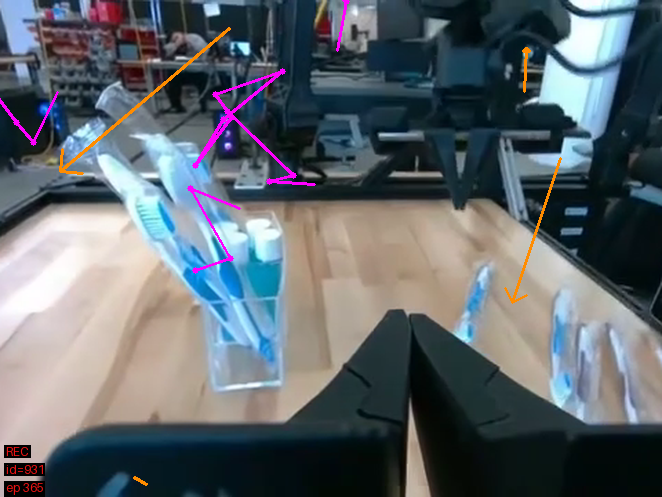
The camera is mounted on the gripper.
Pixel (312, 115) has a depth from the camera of 704mm.
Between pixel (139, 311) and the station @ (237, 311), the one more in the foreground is the station @ (237, 311).
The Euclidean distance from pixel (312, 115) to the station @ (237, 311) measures 455mm.
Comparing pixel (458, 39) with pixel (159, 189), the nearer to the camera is pixel (159, 189).
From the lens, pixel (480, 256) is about 570mm away.
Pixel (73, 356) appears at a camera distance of 379mm.
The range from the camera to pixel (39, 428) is 311mm.
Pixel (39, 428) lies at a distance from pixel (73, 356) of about 77mm.
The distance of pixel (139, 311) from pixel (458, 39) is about 387mm.
